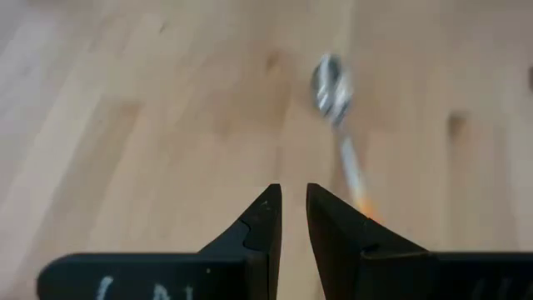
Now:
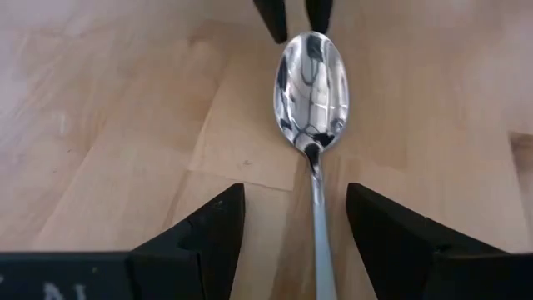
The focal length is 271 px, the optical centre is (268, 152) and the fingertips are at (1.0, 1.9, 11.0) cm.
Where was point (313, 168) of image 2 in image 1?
[338, 128]
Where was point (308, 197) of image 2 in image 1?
[337, 150]
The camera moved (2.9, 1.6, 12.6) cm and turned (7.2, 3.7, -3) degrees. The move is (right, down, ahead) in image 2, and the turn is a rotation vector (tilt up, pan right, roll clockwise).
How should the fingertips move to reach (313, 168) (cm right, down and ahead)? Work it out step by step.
Same point in image 1: (338, 128)
Lens distortion: small
Corrected for the turn = (338, 128) rotated by (-7.2, -3.7, 3) degrees = (320, 165)
Shift in x = 320 - 313 = 7 px, too small to triangulate
Estimated depth ≈ 10.3 cm
Right of the camera = (x - centre x) · depth / focal length = (313 - 268) · 10.3 / 271 = 1.7 cm
Down from the camera = (y - centre y) · depth / focal length = (168 - 152) · 10.3 / 271 = 0.6 cm
From the fingertips = (right, down, depth) - fingertips = (1.7, 0.6, 10.3) - (1.0, 1.9, 11.0) = (0.7, -1.3, -0.7) cm
Between the fingers? maybe
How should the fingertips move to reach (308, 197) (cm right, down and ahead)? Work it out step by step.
Same point in image 1: (337, 150)
Lens distortion: small, but the shift is too small to rely on once the turn is undone
Estimated depth ≈ 10.0 cm
Right of the camera = (x - centre x) · depth / focal length = (308 - 268) · 10.0 / 271 = 1.5 cm
Down from the camera = (y - centre y) · depth / focal length = (197 - 152) · 10.0 / 271 = 1.7 cm
From the fingertips = (right, down, depth) - fingertips = (1.5, 1.7, 10.0) - (1.0, 1.9, 11.0) = (0.5, -0.2, -1.0) cm
Between the fingers? yes
